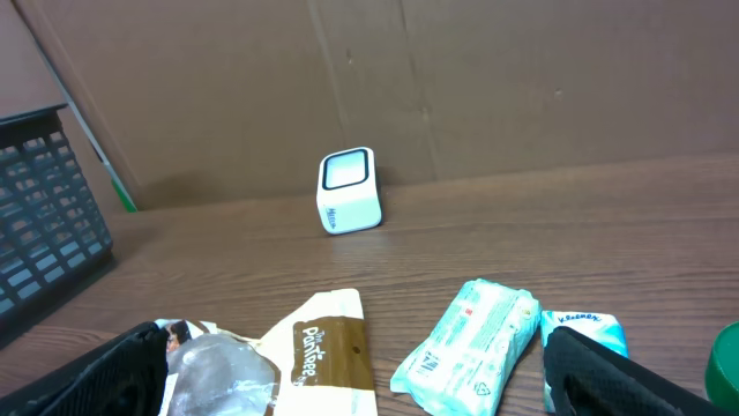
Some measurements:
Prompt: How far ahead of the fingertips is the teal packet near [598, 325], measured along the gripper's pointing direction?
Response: 5.2 in ahead.

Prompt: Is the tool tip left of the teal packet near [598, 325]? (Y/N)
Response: Y

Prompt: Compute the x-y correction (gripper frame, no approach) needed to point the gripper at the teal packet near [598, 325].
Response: Go 6.4 in to the right and 4.5 in down.

